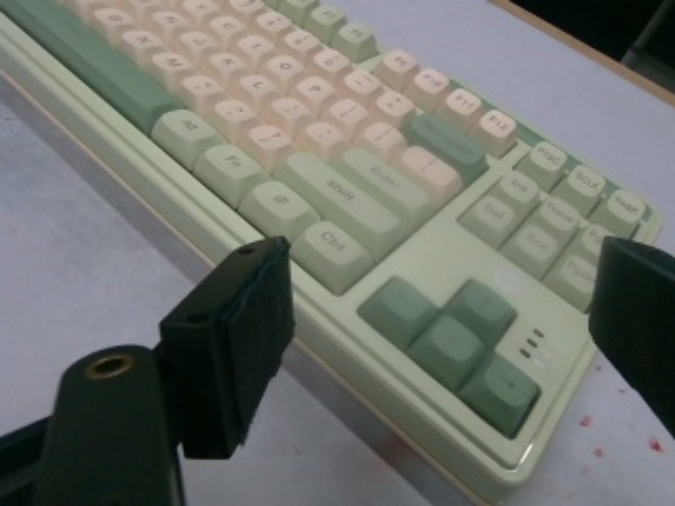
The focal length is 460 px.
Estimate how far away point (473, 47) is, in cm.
34.9
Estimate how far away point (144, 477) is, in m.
0.047
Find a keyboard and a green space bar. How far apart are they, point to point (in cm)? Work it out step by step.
Keyboard: pixel (275, 127), depth ≈ 18.0 cm
Green space bar: pixel (125, 87), depth ≈ 16.7 cm
Gap across the image ≈ 5.2 cm
Depth gap = 18.0 - 16.7 = 1.3 cm
Total distance = √(gap across the image² + depth gap²) = √(5.2² + 1.3²) = 5.4 cm
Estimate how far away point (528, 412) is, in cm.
13.3
